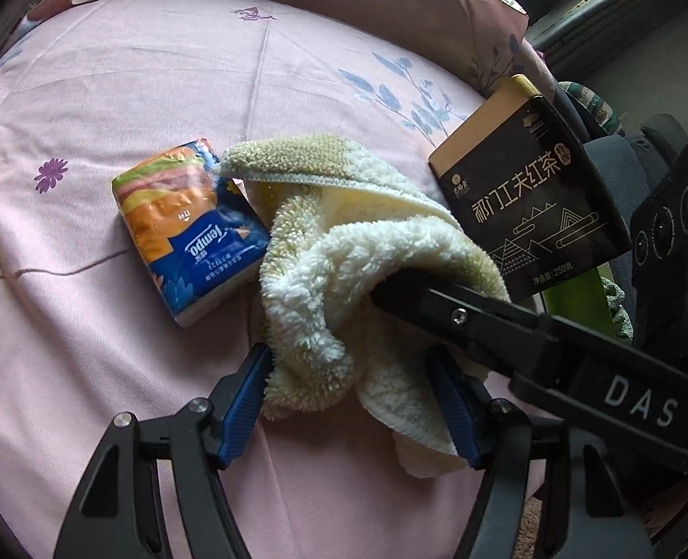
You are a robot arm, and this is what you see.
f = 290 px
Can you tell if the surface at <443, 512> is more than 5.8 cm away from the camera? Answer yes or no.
Yes.

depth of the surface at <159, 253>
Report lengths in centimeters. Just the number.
8.9

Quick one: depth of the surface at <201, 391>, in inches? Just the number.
3.9

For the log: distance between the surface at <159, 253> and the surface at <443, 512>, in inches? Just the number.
7.9

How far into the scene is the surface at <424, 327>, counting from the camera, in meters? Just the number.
0.086

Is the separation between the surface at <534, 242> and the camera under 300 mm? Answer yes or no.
Yes.

